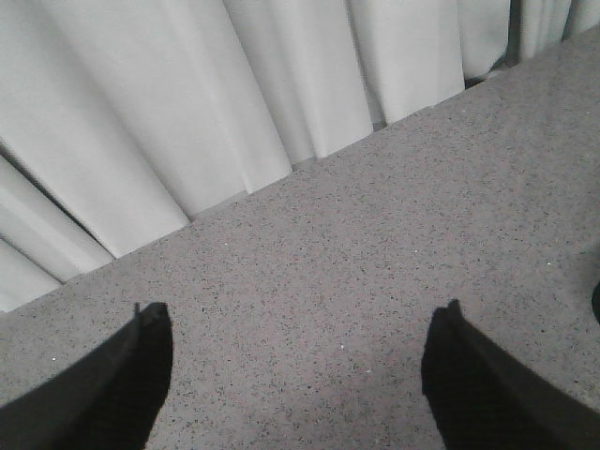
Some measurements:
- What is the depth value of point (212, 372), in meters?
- 0.488m.
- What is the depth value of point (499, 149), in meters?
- 0.605m.
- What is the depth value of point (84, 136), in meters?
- 0.475m.
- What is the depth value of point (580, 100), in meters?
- 0.631m.
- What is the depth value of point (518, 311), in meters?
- 0.468m.
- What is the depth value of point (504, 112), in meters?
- 0.643m.
